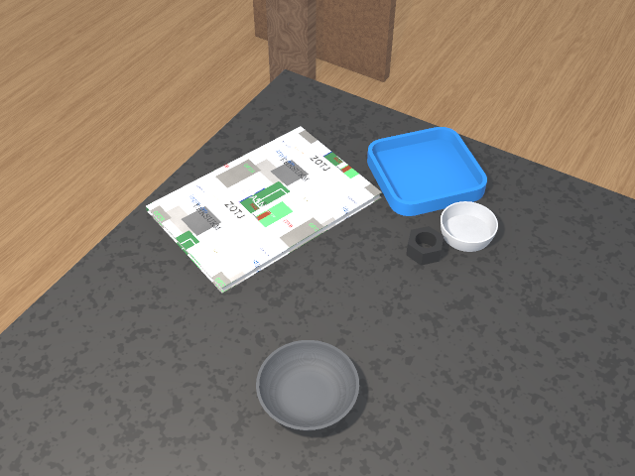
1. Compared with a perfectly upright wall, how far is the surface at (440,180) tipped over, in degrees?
90
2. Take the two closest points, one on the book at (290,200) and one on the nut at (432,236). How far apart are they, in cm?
7
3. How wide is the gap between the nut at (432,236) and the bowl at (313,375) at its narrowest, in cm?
16
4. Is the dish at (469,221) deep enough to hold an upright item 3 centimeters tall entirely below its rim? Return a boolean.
false
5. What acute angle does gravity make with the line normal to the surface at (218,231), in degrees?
0
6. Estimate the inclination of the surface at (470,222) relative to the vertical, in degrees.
90
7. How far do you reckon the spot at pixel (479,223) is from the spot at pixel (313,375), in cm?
29
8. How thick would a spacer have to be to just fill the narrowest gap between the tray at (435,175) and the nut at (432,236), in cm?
4
